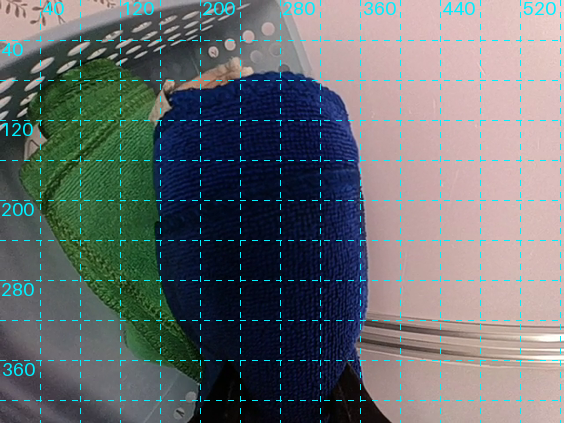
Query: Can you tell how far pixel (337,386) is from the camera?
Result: From where the picture was taken, pixel (337,386) is about 6.3 cm away.
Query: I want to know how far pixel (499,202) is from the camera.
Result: Looking through the camera, pixel (499,202) is about 19.2 cm away.
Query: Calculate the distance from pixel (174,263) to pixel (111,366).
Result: Going straight from pixel (174,263) to pixel (111,366) covers 13.9 cm.
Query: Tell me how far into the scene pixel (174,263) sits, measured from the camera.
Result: The distance from the camera to pixel (174,263) is 6.8 cm.
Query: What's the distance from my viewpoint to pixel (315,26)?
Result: From the viewpoint of this photo, pixel (315,26) is 20.3 cm away.
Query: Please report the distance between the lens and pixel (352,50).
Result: The distance between the lens and pixel (352,50) is 19.9 cm.
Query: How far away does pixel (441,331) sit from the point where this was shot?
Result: The camera is separated from pixel (441,331) by 26.2 cm.
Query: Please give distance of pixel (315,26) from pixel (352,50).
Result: The distance separating pixel (315,26) and pixel (352,50) is roughly 3.5 cm.
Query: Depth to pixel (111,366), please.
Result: In camera coordinates, pixel (111,366) has a depth of 14.6 cm.
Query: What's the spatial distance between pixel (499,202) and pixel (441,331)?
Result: The distance of pixel (499,202) from pixel (441,331) is about 14.9 cm.
